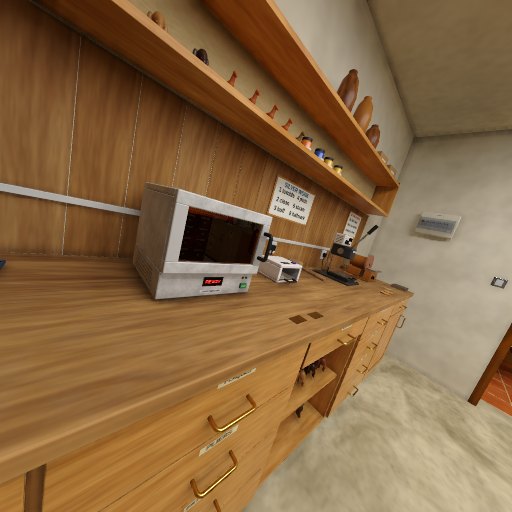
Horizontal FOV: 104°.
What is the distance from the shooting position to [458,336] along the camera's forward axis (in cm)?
202.3

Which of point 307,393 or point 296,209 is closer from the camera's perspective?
point 307,393

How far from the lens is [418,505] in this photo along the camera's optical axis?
1.004 m

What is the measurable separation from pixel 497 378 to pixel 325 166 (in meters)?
3.809

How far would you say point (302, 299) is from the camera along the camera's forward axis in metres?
0.882

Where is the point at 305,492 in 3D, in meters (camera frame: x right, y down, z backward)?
(0.235, 1.121, -0.934)

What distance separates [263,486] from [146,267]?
114.2 cm

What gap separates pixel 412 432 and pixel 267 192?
198.0cm

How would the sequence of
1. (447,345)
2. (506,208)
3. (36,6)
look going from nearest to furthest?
(36,6) → (506,208) → (447,345)

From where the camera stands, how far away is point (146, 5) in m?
0.608

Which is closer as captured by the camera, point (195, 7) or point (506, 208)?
point (195, 7)

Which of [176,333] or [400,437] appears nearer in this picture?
[176,333]

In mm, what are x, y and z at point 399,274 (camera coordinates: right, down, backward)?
(1759, 227, -2414)

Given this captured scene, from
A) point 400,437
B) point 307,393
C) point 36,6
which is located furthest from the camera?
point 400,437

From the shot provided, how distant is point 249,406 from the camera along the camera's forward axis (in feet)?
1.732

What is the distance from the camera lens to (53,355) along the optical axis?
1.029 ft

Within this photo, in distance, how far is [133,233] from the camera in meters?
0.785

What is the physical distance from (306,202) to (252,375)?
4.007ft

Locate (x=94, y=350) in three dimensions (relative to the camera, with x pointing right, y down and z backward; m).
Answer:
(-0.281, 0.164, -0.343)

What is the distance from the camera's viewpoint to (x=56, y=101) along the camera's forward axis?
55.8 cm

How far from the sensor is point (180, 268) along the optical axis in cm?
53.3

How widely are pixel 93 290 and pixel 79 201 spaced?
336 mm

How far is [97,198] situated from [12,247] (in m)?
0.267
